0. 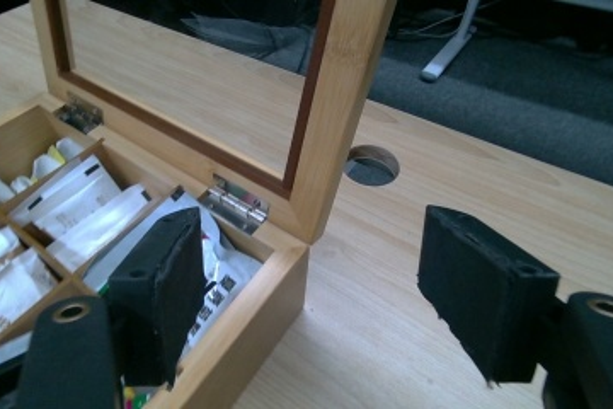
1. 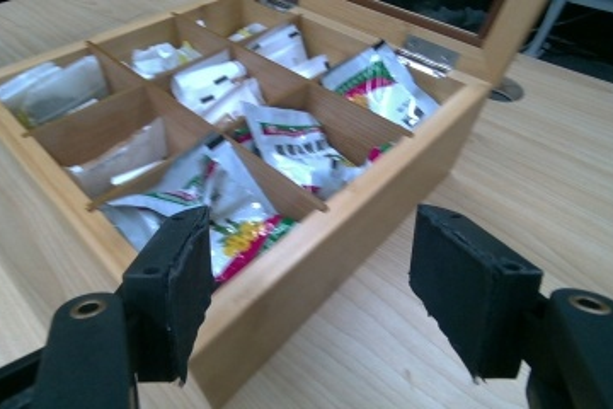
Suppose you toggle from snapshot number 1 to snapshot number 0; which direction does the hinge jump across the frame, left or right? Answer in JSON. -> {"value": "left"}
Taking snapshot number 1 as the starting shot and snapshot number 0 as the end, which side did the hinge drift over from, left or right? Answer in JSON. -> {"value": "right"}
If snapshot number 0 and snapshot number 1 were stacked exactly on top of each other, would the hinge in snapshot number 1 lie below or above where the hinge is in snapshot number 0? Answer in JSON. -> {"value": "above"}
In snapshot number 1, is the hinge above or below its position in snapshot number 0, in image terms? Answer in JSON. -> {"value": "above"}
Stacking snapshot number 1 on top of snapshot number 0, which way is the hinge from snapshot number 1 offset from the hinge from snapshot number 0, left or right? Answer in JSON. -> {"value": "right"}
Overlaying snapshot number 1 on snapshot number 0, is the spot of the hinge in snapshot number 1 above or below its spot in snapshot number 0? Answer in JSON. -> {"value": "above"}
